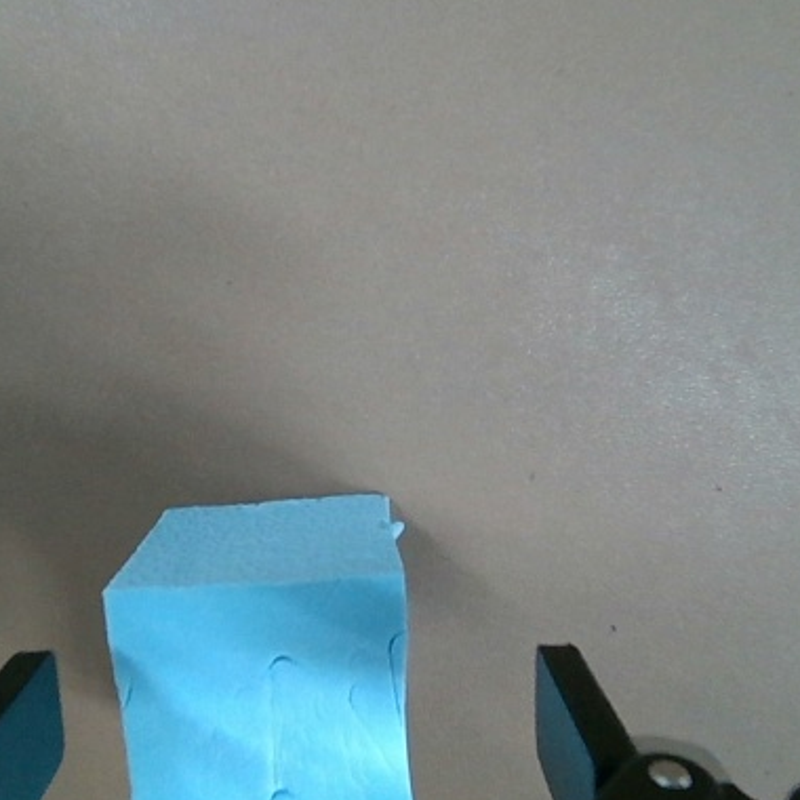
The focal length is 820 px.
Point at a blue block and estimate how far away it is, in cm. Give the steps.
Position in the image: (268, 681)
Endpoints: (118, 692), (406, 671)
Apparent size = √((406 - 118)² + (692 - 671)²) = 289 px
Real size ≈ 5.0 cm
Depth = focal length · real size / apparent size = 820 · 5.0 / 289 = 14.2 cm
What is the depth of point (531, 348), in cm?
20.5
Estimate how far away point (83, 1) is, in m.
0.195
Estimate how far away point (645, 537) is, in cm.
21.1
